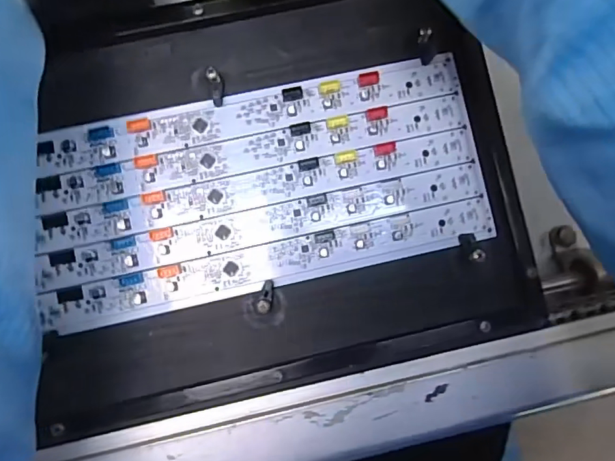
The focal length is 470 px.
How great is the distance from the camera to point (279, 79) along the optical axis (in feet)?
0.966

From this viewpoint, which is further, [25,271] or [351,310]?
[351,310]

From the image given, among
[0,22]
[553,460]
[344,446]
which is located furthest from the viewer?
[553,460]

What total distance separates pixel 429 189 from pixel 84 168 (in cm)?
21.1

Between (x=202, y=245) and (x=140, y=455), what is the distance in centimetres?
12.4

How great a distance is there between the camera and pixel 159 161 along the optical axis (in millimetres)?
287

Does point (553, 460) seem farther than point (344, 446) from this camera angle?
Yes

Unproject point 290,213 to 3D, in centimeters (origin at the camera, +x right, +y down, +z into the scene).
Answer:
(-1.0, -1.0, 28.8)

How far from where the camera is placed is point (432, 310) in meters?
0.290

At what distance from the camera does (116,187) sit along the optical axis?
0.284 meters

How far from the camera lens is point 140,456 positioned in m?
0.268

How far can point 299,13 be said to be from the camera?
0.991ft

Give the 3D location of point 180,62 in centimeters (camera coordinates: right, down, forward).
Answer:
(-7.9, -10.4, 29.3)

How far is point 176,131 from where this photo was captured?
0.949 ft

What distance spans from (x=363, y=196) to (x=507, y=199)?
0.087 meters

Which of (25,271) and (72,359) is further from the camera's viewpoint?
(72,359)

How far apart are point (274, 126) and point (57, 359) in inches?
7.39

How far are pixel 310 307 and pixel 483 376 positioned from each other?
110 mm

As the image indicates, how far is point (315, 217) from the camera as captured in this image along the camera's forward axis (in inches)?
11.37

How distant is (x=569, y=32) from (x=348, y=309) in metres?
0.184

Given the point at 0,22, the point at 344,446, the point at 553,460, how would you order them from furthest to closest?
1. the point at 553,460
2. the point at 344,446
3. the point at 0,22

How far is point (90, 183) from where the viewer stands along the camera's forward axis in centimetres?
28.4

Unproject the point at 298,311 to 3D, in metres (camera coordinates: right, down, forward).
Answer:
(-0.005, 0.049, 0.287)
